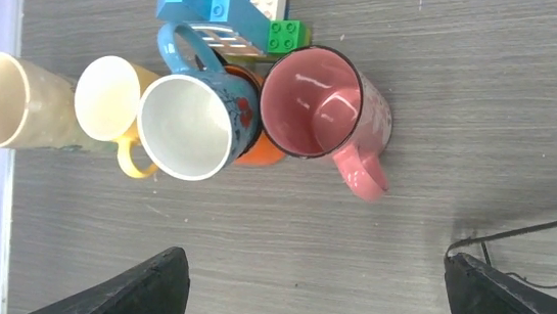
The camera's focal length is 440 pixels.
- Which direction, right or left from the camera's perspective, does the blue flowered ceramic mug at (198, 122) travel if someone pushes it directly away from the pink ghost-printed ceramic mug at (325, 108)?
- Left
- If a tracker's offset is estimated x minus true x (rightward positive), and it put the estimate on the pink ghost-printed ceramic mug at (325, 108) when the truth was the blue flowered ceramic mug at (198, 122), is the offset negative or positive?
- Positive
